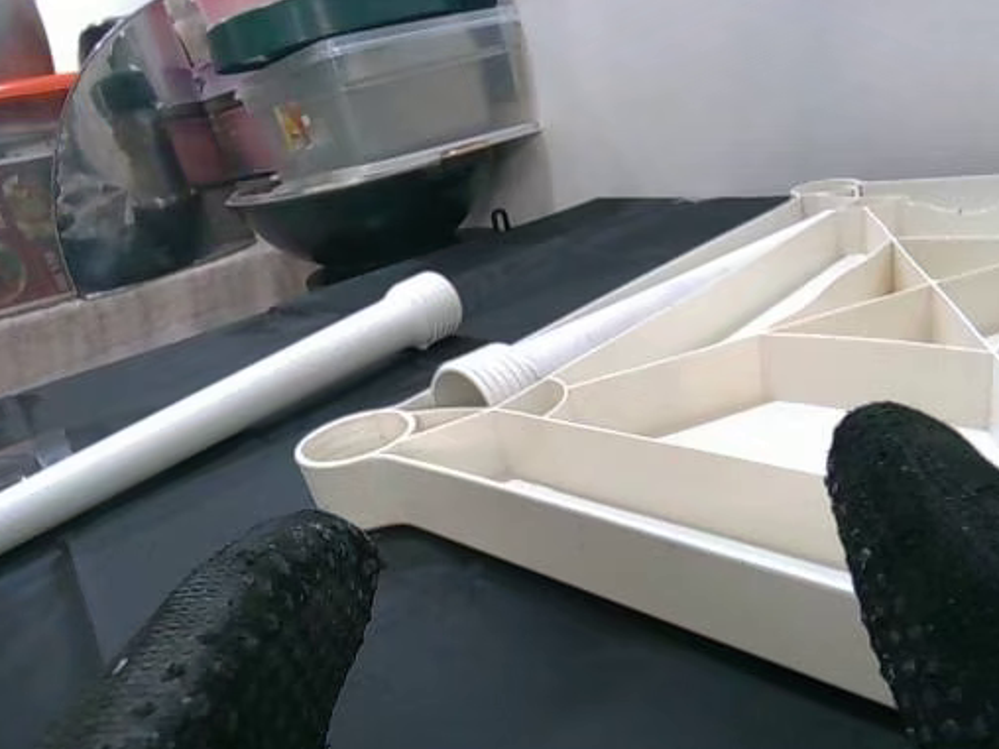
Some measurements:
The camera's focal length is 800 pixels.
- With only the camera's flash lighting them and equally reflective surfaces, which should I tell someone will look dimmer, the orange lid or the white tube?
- The orange lid.
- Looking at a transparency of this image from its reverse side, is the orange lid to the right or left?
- Right.
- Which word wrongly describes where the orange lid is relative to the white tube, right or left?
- Right.
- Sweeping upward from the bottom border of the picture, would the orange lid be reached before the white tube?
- No.
